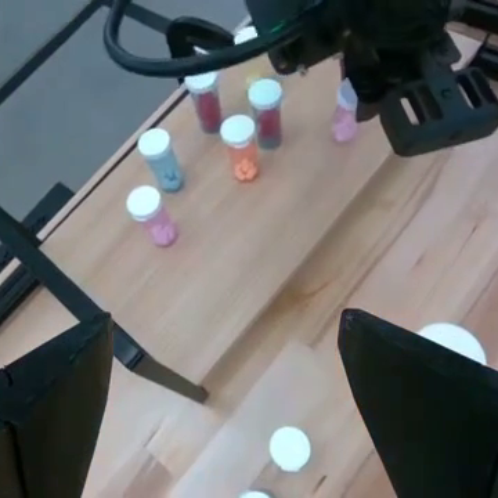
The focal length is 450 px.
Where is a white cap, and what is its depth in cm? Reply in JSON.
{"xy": [237, 129], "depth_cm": 34.5}
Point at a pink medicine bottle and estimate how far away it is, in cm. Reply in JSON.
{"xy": [147, 212], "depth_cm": 33.5}
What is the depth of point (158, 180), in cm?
39.7
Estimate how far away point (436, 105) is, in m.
0.230
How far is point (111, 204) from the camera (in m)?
0.419
